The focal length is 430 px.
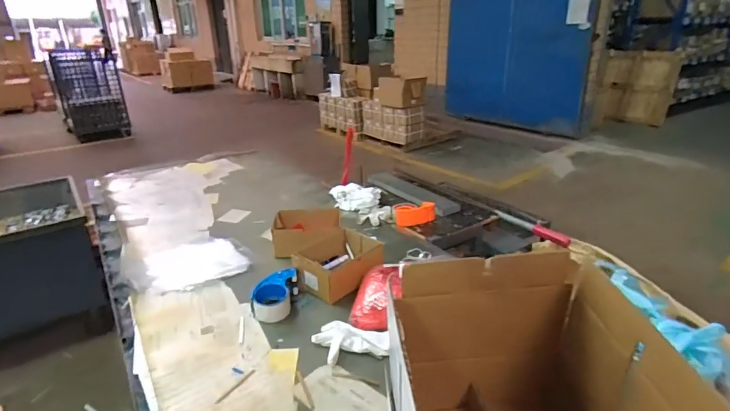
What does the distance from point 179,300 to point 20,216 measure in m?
1.641

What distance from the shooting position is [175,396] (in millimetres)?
772

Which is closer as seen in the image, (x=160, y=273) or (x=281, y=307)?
(x=281, y=307)

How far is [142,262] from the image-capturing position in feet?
3.855

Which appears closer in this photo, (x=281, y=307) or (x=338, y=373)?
(x=338, y=373)

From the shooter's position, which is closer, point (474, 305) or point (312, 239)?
point (474, 305)

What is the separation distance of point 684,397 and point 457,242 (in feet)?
3.523

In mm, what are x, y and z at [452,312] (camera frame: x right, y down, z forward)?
(85, 104, 414)

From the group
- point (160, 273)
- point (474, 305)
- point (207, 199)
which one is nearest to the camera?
point (474, 305)

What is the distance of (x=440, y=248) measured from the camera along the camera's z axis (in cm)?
132.9

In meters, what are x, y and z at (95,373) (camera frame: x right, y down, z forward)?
(-1.252, 0.783, 1.983)

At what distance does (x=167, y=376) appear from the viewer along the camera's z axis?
803mm

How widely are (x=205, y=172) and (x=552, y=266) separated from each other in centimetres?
175.3

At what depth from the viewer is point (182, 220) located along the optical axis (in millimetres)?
1460

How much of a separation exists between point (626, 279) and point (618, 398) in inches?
31.60

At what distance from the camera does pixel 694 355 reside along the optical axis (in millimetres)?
877

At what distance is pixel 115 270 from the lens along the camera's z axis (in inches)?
44.69

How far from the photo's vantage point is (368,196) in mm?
1548

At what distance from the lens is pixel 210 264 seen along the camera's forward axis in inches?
46.49

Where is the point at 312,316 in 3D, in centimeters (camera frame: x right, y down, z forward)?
(-12.0, 25.7, 98.6)

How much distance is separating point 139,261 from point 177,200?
1.516 ft

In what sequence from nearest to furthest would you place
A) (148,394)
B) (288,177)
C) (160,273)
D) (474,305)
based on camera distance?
(474,305), (148,394), (160,273), (288,177)

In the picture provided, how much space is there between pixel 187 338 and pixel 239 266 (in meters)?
0.284
